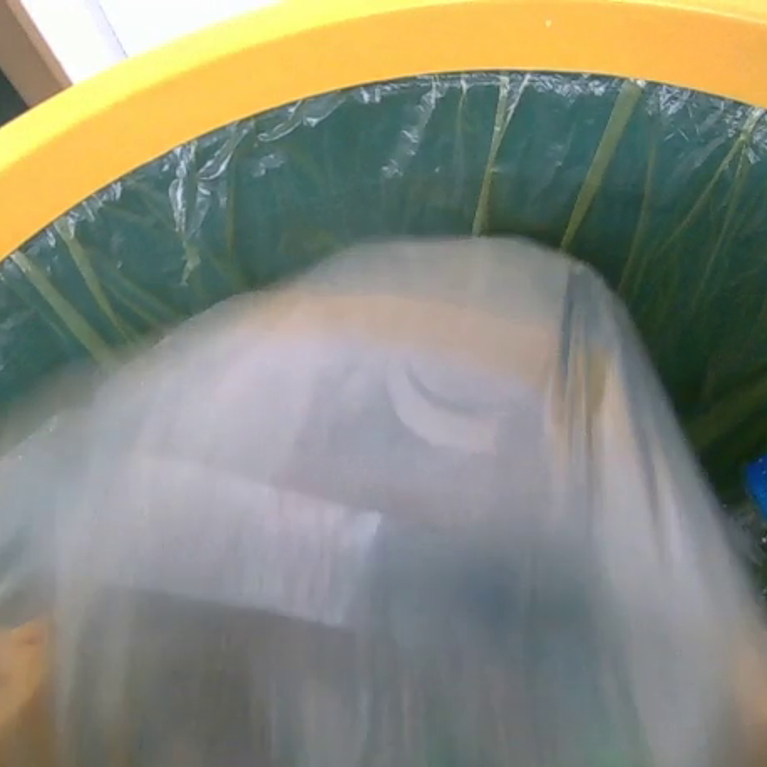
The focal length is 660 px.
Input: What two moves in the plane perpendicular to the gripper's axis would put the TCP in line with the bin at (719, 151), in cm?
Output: It's 7.3 cm to the right and 5.6 cm up.
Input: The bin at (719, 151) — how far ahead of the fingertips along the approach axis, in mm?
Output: 86 mm forward.
